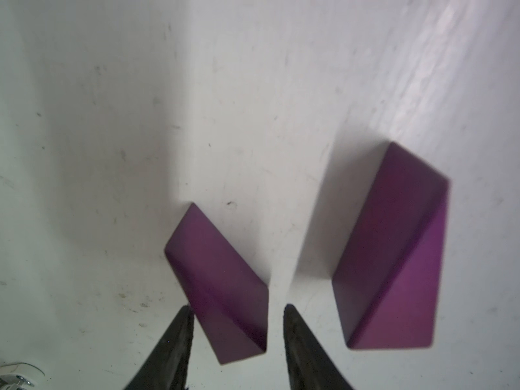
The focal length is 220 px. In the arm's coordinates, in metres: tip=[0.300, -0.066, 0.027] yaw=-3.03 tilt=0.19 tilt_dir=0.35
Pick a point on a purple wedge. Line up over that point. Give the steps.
Purple wedge: pixel (221, 287)
Where the gripper would land: (239, 315)
Offset right in the image ≈ -0.006 m
Offset up in the image ≈ 0.019 m
Image right, in the arm's axes = (cos(yaw), sin(yaw)) = (cos(-3.03), sin(-3.03)) = (-0.994, -0.111)
Image up, in the arm's axes = (-sin(yaw), cos(yaw)) = (0.111, -0.994)
Move = offset right × image right + offset up × image up = -0.006 × (-0.994, -0.111) + 0.019 × (0.111, -0.994) = (0.008, -0.018) m
Target = tip + move = (0.300, -0.066) + (0.008, -0.018) = (0.308, -0.084) m
Length of the move = √(0.008² + (-0.018)²) = 0.01970 m
Already lined up (within 0.02 m)? 0.01970 < 0.02, so yes
